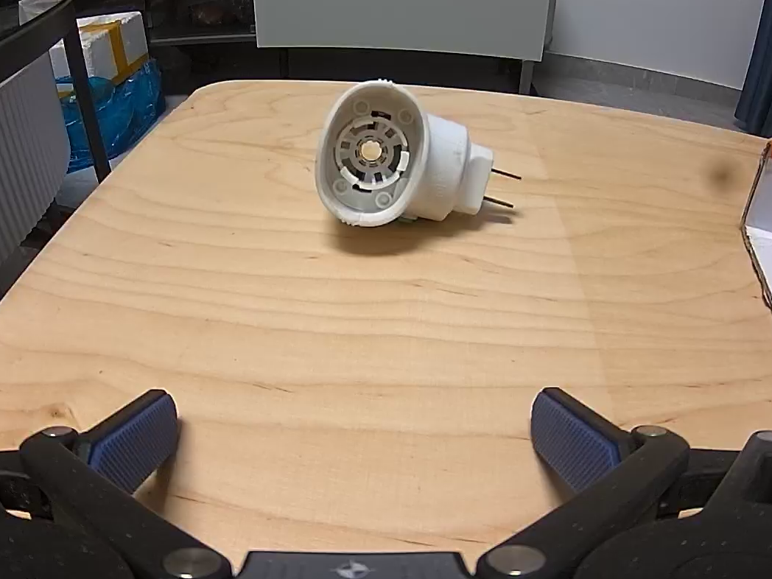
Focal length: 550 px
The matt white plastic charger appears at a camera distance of 0.207 m.
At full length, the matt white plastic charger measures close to 0.068 m.
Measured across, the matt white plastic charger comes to 0.045 m.
